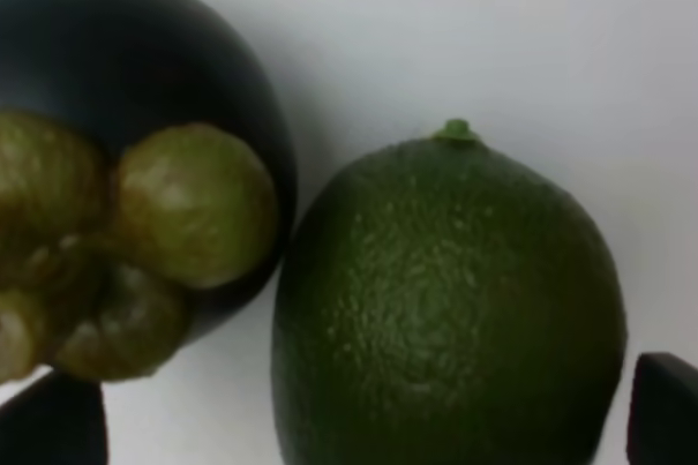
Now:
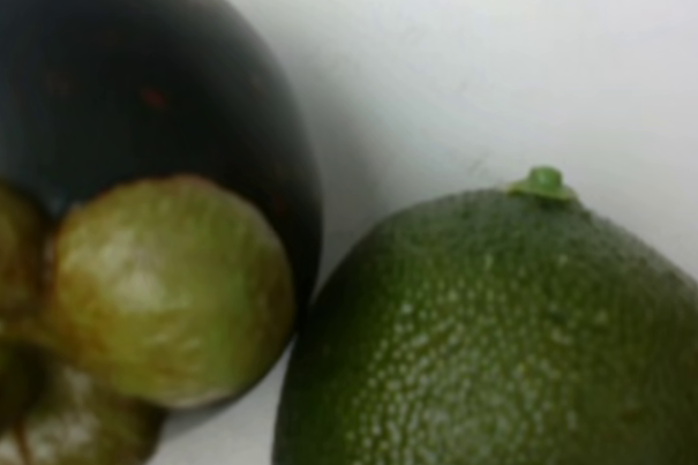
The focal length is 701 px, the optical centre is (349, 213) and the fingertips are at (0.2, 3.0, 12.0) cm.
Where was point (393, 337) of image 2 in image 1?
[350, 239]
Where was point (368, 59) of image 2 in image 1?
[327, 48]
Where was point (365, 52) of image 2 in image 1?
[324, 42]
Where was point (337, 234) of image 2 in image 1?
[308, 187]
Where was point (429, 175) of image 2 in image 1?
[377, 140]
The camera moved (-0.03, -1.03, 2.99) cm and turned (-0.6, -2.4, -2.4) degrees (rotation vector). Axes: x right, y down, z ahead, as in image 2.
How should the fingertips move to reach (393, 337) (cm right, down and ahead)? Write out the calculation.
In image 1: (350, 239)
Lens distortion: small
Corrected for the turn = (350, 239) rotated by (0.6, 2.4, 2.4) degrees = (378, 232)
Disparity in y = 232 - 337 = -105 px
Pixels from centre = 232 - 213 = 19 px
Depth = (focal length · move down - pixels from centre · move ahead) / disparity = (701 · (-1.03) - 19 · 2.99) / (-105) = (-722.03 - 56.81) / (-105) = -778.84 / (-105) = 7.4 cm
Right of the camera = (x - centre x) · depth / focal length = (393 - 349) · 7.4 / 701 = 0.5 cm
Down from the camera = (y - centre y) · depth / focal length = (337 - 213) · 7.4 / 701 = 1.3 cm
Offset = (right, down, depth) - fingertips = (0.5, 1.3, 7.4) - (0.2, 3.0, 12.0) = (0.3, -1.7, -4.6) cm
If I closed now, would that point be between the fingertips? no
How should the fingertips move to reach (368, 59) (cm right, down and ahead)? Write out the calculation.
In image 1: (327, 48)
Lens distortion: small
Corrected for the turn = (327, 48) rotated by (0.6, 2.4, 2.4) degrees = (363, 40)
Disparity in y = 40 - 59 = -19 px
Pixels from centre = 40 - 213 = -173 px
Depth = (focal length · move down - pixels from centre · move ahead) / disparity = (701 · (-1.03) - (-173) · 2.99) / (-19) = (-722.03 - (-517.27)) / (-19) = -204.76 / (-19) = 10.8 cm
Right of the camera = (x - centre x) · depth / focal length = (368 - 349) · 10.8 / 701 = 0.3 cm
Down from the camera = (y - centre y) · depth / focal length = (59 - 213) · 10.8 / 701 = -2.4 cm
Offset = (right, down, depth) - fingertips = (0.3, -2.4, 10.8) - (0.2, 3.0, 12.0) = (0.1, -5.4, -1.2) cm
If I closed now, would that point be between the fingertips? no
